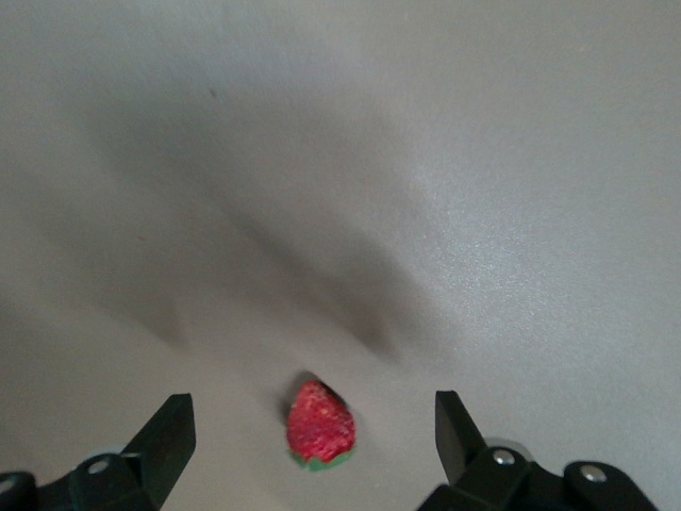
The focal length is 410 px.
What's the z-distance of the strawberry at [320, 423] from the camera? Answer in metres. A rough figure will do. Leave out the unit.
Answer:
0.18
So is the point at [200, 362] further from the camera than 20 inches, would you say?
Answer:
No
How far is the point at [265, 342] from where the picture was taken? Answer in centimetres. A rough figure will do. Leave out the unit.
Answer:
19
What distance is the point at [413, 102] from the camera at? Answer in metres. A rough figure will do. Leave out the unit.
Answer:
0.17
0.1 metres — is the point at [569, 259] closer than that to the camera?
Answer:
No
